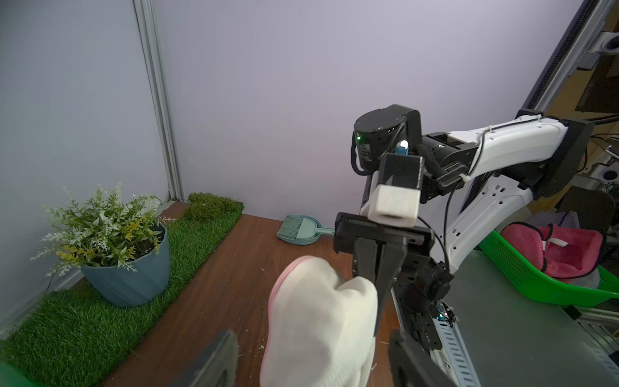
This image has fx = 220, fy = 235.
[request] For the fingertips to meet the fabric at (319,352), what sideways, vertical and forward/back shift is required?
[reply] right 0.2 in / down 1.5 in / forward 0.6 in
